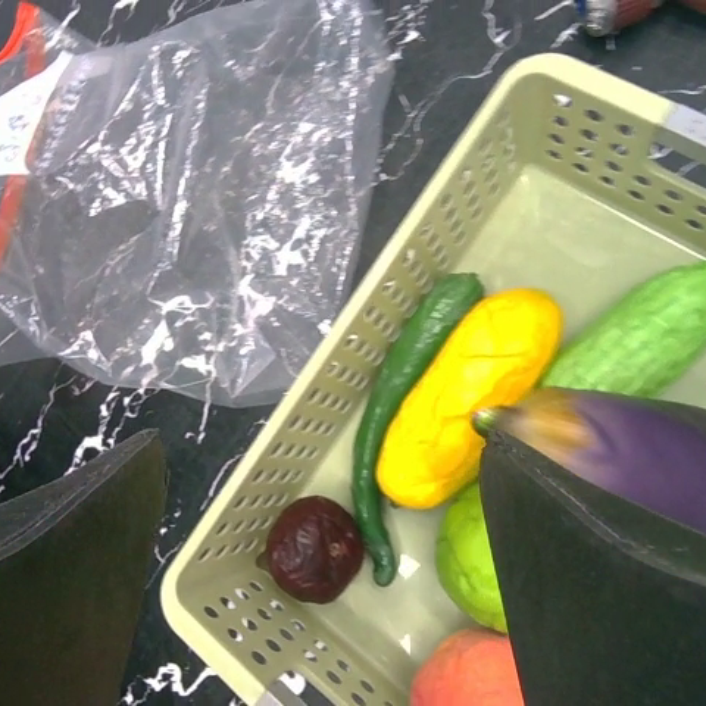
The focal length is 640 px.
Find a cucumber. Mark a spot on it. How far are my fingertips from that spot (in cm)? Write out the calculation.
Where the fingertips would meet: pixel (321, 441), depth ≈ 14.9 cm
Cucumber: pixel (642, 344), depth ≈ 27.2 cm
Forward = object depth - fingertip depth = 27.2 - 14.9 = 12.3 cm
Right of the fingertips ≈ 13.6 cm
Down from the fingertips ≈ -2.5 cm
Total distance = √(forward² + right² + down²) = √(12.3² + 13.6² + (-2.5)²) = 18.5 cm
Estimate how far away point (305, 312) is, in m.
0.37
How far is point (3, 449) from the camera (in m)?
0.42
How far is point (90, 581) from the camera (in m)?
0.10
